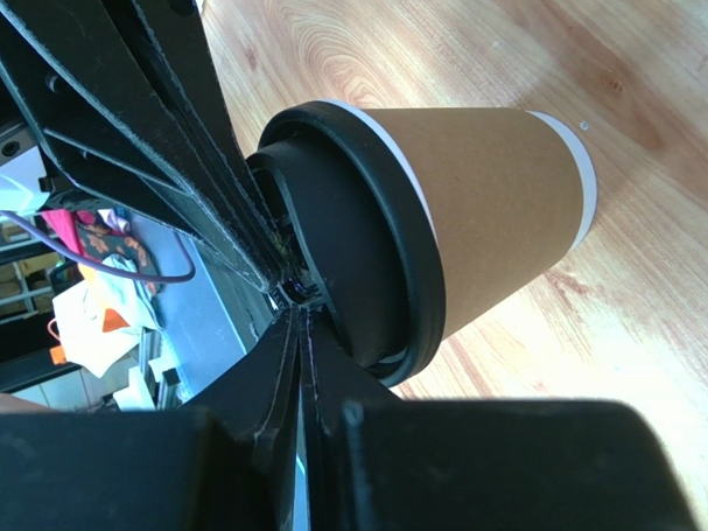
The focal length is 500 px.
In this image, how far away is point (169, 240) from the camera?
663 millimetres

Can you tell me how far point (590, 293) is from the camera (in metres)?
0.199

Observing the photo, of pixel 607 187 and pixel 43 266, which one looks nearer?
pixel 607 187

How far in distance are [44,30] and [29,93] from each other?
0.036 meters

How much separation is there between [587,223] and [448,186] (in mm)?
79

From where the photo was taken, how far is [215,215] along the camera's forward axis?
132 mm

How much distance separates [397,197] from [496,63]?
0.368 feet

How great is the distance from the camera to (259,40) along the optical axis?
0.336 metres

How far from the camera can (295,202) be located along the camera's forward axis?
121mm

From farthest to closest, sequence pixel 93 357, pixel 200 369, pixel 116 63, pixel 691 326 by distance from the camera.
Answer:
pixel 93 357, pixel 200 369, pixel 691 326, pixel 116 63

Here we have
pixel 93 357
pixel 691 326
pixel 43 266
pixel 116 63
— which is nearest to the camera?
pixel 116 63

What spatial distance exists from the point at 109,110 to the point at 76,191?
1.295 feet

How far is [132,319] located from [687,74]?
918 mm

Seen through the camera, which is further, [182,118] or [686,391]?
[686,391]

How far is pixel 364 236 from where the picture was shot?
0.404 ft

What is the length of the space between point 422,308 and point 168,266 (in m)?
0.655

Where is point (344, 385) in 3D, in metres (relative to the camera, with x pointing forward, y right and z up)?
(0.087, -0.002, -0.021)

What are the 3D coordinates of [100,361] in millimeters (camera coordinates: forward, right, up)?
(1463, -771, -292)

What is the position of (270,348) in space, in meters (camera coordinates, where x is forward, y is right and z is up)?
(0.107, -0.018, -0.018)

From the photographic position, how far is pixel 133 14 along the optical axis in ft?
0.370

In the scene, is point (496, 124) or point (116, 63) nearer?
point (116, 63)

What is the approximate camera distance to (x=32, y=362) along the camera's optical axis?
400.9 cm

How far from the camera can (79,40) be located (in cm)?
10.3
